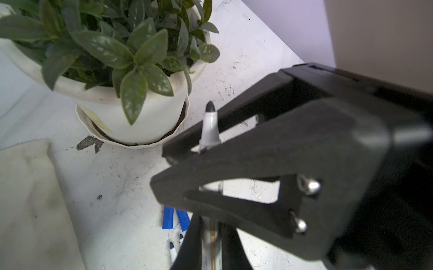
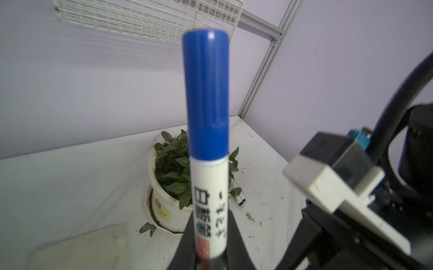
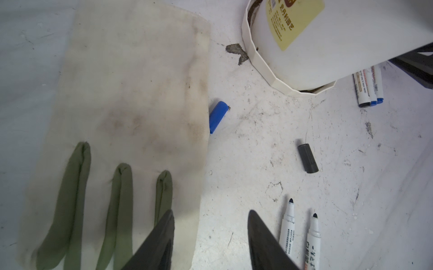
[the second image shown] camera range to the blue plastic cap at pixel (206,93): 40 mm
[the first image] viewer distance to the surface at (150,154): 234 mm
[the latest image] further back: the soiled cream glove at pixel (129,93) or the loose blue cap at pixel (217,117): the loose blue cap
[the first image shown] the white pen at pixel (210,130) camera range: 73 mm
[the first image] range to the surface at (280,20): 518 mm
